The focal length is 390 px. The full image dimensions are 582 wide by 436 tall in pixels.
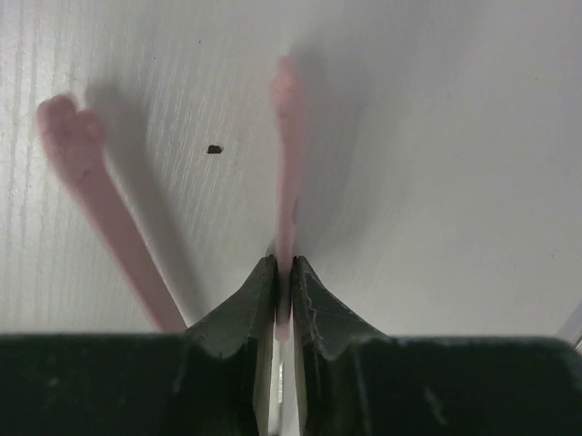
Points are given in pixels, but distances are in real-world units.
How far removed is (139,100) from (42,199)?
0.049 m

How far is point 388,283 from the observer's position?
0.547ft

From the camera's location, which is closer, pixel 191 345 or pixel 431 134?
pixel 191 345

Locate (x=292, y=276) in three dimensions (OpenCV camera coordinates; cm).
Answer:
(0.0, 2.0, 13.2)

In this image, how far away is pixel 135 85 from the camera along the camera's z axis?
119mm

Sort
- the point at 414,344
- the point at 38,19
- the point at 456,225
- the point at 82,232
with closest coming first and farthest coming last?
the point at 414,344 → the point at 38,19 → the point at 82,232 → the point at 456,225

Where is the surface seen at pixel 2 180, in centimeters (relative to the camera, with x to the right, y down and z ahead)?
(-9.4, -1.2, 12.6)

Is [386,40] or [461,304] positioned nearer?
[386,40]

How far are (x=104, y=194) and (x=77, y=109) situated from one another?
2.8 centimetres

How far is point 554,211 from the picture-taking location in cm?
16.2

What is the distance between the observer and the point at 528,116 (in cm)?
14.1

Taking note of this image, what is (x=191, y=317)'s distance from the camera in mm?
161

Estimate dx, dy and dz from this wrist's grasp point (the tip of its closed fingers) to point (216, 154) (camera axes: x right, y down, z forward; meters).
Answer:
(-0.022, -0.039, -0.017)

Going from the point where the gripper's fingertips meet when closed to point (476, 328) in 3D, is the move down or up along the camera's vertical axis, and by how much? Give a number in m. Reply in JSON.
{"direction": "down", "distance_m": 0.035}

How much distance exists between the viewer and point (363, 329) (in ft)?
0.262

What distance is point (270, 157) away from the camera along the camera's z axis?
13.5 centimetres

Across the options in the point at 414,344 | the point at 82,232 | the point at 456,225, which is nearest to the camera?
the point at 414,344

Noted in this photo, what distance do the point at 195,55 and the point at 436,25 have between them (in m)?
0.075

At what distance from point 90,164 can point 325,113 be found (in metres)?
0.078

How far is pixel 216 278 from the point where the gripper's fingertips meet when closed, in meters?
0.027

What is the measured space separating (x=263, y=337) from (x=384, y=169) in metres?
0.088

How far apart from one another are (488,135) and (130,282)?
141 mm

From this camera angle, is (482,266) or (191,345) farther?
(482,266)

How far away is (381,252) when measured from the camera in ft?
0.523

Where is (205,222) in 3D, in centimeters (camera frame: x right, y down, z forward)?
(-3.1, 0.2, 14.2)

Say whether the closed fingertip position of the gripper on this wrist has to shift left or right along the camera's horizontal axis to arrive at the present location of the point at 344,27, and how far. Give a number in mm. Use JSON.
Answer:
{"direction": "right", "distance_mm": 20}

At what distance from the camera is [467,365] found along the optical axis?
0.033 metres
